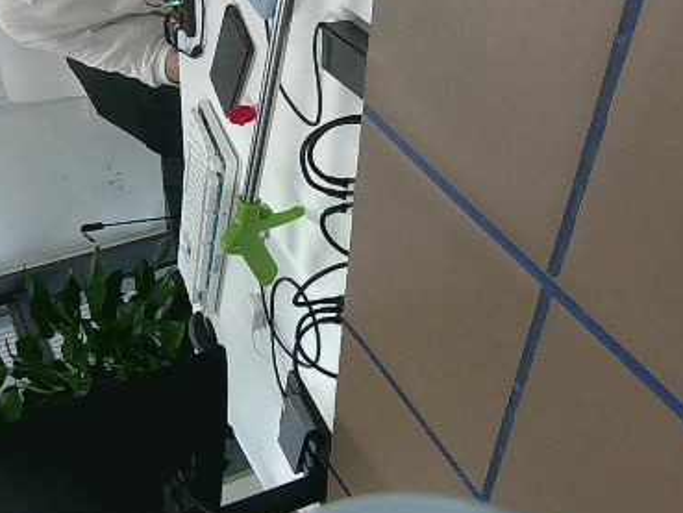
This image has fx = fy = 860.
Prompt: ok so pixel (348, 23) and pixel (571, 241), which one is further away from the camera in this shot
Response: pixel (348, 23)

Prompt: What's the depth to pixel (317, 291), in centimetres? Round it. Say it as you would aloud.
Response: one hundred five centimetres

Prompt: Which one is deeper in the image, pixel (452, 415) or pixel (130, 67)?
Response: pixel (130, 67)

